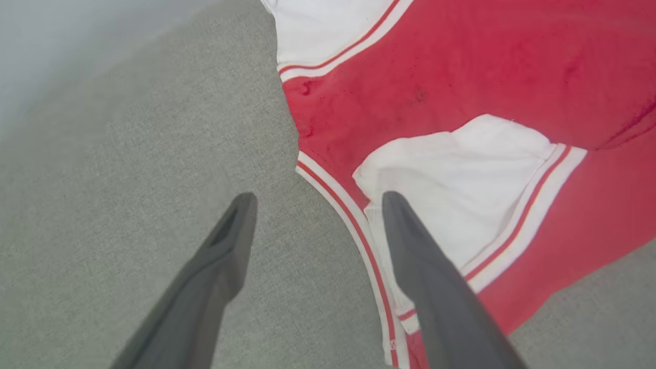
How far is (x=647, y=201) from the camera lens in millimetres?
207

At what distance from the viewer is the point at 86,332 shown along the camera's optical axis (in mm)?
248

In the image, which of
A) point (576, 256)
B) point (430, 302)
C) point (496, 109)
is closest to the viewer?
point (430, 302)

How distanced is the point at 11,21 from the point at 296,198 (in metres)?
0.43

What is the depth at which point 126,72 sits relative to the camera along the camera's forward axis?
307 mm

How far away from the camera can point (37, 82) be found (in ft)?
1.48

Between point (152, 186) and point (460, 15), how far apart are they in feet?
0.96

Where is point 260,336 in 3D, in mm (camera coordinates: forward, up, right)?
(228, -109, -48)

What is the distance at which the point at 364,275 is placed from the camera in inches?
9.00

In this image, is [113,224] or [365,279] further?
[113,224]

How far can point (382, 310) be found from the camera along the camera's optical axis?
0.22 metres

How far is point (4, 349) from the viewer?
259 mm

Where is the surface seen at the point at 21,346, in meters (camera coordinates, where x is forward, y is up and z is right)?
(0.257, -0.136, -0.257)

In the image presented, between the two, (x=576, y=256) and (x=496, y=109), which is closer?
(x=576, y=256)

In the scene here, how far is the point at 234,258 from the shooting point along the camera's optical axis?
84mm

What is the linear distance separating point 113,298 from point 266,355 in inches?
5.18

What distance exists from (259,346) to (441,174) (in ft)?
0.58

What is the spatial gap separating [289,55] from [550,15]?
21.8 centimetres

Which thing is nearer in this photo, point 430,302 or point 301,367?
point 430,302

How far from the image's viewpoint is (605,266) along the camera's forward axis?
0.706 ft

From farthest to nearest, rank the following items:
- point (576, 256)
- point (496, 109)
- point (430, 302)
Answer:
point (496, 109)
point (576, 256)
point (430, 302)

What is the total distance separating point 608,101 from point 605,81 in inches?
0.64

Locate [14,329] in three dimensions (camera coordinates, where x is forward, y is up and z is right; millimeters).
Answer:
(261, -124, -266)
